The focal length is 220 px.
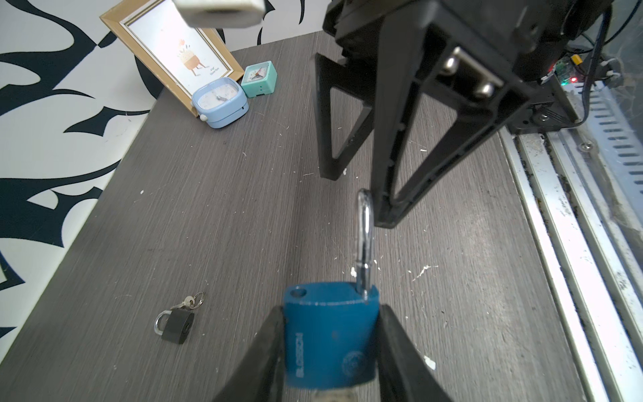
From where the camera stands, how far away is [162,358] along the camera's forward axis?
0.275 m

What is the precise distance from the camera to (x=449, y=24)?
0.075 meters

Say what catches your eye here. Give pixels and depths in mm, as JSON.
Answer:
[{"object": "blue padlock", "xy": [330, 340], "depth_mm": 83}, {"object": "open shackle", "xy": [364, 237], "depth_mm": 87}]

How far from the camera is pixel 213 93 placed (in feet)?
1.484

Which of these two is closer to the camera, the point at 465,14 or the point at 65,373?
the point at 465,14

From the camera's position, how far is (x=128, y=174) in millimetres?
462

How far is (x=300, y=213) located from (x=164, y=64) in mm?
404

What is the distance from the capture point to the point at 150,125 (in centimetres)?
52.5

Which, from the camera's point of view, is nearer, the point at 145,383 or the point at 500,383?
the point at 500,383

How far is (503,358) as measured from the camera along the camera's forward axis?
204mm

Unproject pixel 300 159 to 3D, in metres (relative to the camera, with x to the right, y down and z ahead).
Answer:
(-0.048, -0.050, 0.367)

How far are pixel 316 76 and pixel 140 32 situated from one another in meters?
0.478

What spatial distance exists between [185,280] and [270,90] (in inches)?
13.85

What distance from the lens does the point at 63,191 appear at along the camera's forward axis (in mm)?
435

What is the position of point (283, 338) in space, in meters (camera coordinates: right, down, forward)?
(-0.018, 0.053, 0.087)

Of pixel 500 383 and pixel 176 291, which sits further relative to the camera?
pixel 176 291

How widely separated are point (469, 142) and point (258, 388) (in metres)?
0.120

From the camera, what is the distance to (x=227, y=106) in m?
0.421
